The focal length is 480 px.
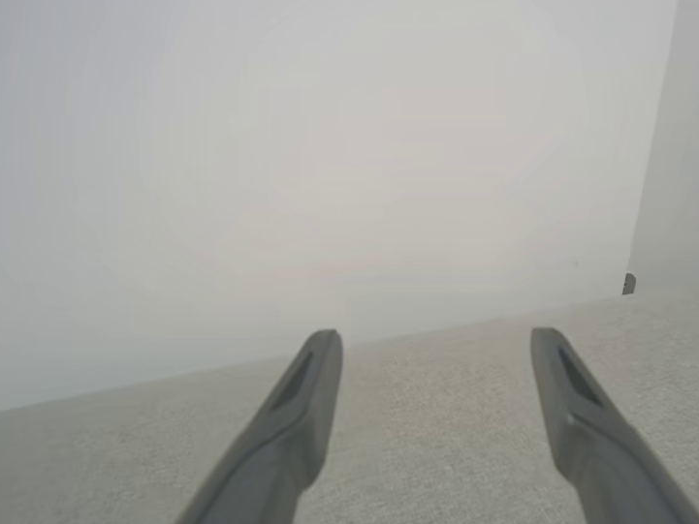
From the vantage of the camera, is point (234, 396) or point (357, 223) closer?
point (234, 396)

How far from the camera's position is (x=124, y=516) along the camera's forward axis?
0.930ft

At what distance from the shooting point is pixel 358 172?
24.01 inches

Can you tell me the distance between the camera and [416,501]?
0.26m

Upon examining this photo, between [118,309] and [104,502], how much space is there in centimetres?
34.8

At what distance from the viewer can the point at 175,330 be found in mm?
651

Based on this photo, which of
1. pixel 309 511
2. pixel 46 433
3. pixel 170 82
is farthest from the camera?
pixel 170 82

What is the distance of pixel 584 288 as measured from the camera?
0.73 meters

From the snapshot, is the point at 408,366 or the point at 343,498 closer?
the point at 343,498

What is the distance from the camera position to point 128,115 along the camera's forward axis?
53.8cm

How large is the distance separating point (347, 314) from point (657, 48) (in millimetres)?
573

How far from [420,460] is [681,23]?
0.68 meters

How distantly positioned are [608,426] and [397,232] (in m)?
0.58

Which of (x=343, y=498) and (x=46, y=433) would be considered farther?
(x=46, y=433)

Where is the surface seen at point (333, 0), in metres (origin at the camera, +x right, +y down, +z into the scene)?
(-0.017, -0.284, 0.527)

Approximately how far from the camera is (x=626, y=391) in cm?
31.1

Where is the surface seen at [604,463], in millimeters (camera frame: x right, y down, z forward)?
(38, 30, 65)

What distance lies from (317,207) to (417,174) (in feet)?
0.44

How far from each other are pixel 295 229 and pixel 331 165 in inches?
3.67

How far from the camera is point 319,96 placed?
568mm

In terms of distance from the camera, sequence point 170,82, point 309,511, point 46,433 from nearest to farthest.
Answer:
point 309,511 < point 46,433 < point 170,82

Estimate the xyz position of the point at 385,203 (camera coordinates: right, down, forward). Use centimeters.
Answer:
(4.7, -7.5, 63.0)

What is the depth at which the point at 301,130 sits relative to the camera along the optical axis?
58.2 cm
